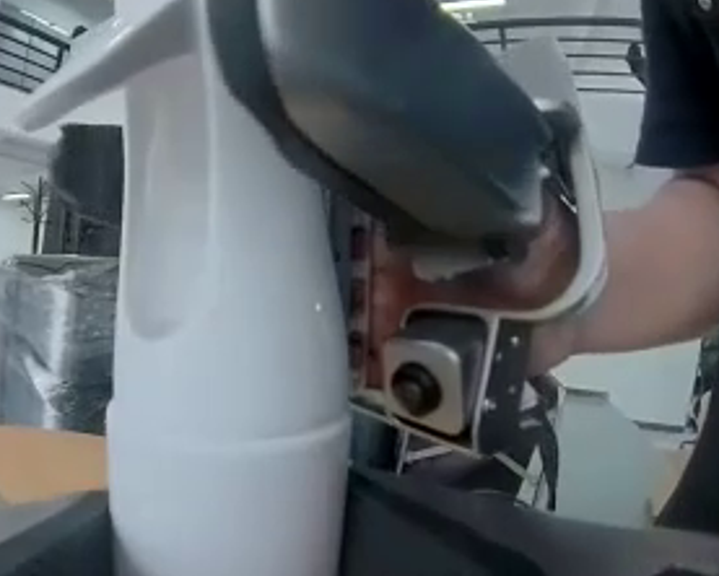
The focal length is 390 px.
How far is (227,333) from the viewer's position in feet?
0.270

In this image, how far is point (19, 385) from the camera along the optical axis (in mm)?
1184

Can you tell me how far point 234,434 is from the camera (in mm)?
83

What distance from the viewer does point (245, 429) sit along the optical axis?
0.084 meters

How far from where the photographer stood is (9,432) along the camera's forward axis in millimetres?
649

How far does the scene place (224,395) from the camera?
8.2 centimetres

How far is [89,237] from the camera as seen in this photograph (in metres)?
2.977

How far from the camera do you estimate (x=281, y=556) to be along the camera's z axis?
91 mm

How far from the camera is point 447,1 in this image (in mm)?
7112
